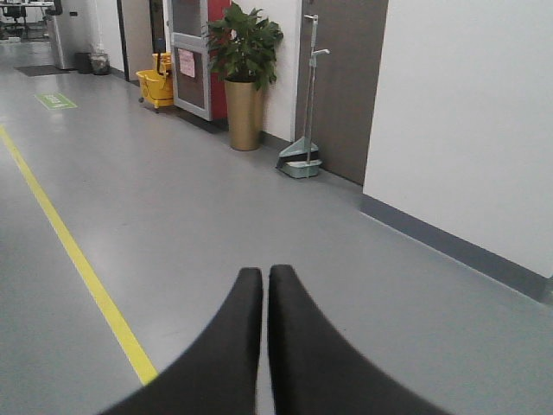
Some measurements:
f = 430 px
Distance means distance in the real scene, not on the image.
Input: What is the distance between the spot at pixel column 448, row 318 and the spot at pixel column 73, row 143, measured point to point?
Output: About 9.3 feet
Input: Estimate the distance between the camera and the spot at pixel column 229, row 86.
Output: About 10.3 feet
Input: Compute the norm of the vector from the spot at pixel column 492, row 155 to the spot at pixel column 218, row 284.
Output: About 4.1 feet
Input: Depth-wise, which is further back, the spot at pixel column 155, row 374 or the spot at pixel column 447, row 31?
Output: The spot at pixel column 447, row 31
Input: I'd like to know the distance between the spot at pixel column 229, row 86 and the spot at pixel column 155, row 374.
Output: About 7.3 feet
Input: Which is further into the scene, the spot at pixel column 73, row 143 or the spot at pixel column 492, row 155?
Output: The spot at pixel column 73, row 143
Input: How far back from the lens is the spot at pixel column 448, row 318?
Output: About 5.4 feet
